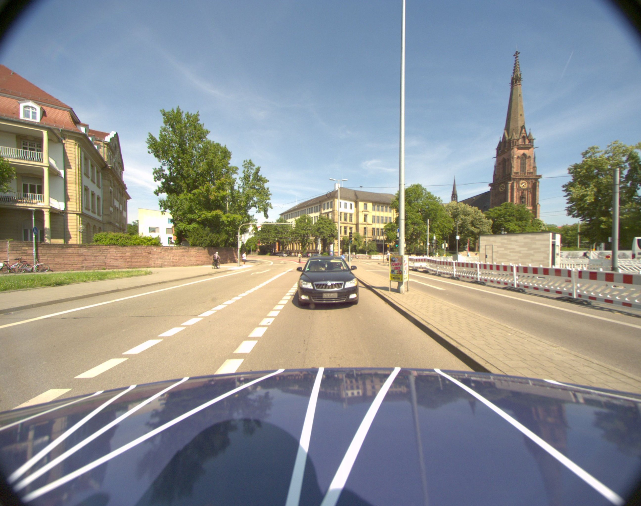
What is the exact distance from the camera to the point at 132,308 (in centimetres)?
736

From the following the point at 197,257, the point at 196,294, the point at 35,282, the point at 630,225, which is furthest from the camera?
the point at 630,225

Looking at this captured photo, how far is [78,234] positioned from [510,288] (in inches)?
1608

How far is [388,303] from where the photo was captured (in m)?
6.71

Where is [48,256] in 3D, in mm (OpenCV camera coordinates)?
(-20834, 88, 17143)

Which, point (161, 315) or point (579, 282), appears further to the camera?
point (579, 282)

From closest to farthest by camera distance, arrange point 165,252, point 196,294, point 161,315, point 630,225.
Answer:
point 161,315 → point 196,294 → point 165,252 → point 630,225

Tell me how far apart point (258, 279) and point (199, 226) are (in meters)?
18.1

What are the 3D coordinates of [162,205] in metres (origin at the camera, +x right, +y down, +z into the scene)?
(-22.12, -6.96, 31.18)

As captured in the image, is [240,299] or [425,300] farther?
[240,299]

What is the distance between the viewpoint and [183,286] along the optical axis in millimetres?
12113

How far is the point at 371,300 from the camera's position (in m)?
7.66

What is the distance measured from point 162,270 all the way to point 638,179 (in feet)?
233

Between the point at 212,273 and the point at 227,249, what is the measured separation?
14.1 metres

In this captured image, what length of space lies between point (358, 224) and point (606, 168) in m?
53.2

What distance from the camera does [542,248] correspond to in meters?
13.9

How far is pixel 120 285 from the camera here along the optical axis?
11672 mm

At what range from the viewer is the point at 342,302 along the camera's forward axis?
6021mm

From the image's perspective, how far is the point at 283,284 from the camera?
1249 cm

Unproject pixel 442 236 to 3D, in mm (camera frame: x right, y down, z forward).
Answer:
(33015, -5184, 61441)

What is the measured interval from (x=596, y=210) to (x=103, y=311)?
6064 centimetres

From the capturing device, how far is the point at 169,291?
10688mm
